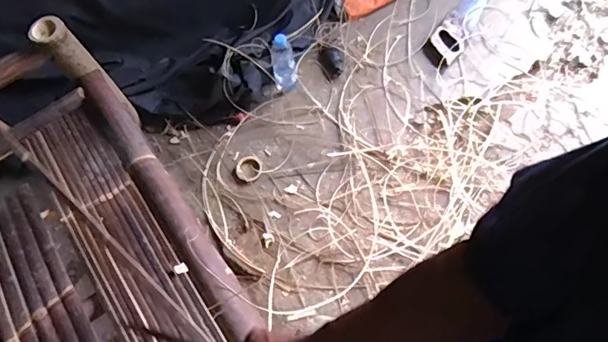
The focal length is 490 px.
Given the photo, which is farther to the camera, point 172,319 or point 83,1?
point 83,1

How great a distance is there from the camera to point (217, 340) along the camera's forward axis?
983mm

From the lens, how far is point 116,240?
1.070 metres

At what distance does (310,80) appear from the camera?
1526 millimetres

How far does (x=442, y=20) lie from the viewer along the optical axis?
158.4 cm

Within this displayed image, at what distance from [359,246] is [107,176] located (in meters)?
0.671

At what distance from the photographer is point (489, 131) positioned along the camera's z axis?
1451mm

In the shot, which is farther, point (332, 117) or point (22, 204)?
point (332, 117)

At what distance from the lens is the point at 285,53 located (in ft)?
4.685

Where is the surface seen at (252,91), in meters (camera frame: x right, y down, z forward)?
(-0.158, -0.244, 1.492)

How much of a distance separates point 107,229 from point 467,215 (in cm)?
91.5

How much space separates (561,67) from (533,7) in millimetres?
220

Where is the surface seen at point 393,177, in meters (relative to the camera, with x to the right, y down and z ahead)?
(0.251, 0.018, 1.403)

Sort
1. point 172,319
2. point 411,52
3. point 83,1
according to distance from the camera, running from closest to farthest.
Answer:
point 172,319 < point 83,1 < point 411,52

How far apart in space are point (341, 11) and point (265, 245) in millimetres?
794

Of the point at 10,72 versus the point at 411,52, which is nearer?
the point at 10,72

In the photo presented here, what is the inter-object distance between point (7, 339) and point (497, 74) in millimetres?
1445

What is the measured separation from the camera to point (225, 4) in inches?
61.56

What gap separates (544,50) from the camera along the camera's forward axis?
1551 millimetres

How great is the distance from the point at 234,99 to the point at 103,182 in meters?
0.479

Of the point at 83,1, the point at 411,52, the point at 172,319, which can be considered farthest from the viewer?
the point at 411,52

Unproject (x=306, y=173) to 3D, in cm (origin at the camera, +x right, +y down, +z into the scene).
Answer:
(0.8, 0.6, 143.7)

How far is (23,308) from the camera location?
1.009 metres
